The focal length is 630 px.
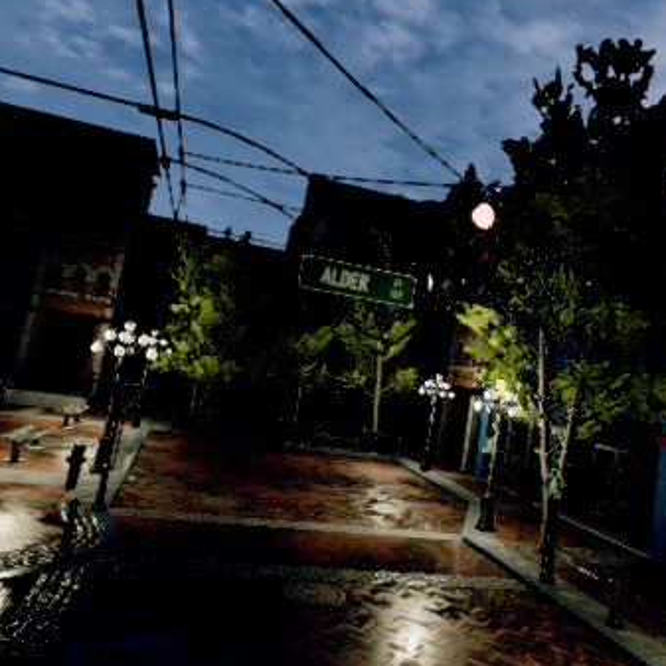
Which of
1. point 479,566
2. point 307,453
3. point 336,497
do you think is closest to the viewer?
point 479,566

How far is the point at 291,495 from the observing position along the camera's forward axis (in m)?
17.4

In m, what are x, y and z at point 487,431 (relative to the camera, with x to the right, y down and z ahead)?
(6.05, 3.73, 24.00)

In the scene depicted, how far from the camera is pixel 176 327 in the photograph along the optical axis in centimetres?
2644

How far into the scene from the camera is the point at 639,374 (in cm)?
1284

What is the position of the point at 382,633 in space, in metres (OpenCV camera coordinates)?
(0.75, 4.13, 9.02)

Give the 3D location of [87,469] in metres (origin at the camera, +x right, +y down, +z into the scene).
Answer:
(-5.83, 3.25, 16.57)

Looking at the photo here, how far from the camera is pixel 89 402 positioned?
28885mm

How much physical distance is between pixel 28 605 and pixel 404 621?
16.3 feet

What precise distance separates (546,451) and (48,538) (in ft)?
32.9

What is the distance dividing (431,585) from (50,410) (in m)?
20.2

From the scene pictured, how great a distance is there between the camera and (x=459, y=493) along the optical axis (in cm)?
2030

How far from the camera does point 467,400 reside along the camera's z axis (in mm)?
27632

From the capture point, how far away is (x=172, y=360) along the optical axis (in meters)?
25.5

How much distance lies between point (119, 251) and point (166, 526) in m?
19.7

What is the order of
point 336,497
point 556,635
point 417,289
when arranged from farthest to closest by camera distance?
point 417,289
point 336,497
point 556,635

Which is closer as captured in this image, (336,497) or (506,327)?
(506,327)

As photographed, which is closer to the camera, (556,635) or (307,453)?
(556,635)

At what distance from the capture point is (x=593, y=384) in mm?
11616

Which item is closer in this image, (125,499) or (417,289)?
(125,499)

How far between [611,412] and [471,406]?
43.5ft

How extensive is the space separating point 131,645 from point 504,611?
229 inches

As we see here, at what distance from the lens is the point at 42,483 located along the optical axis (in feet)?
47.8
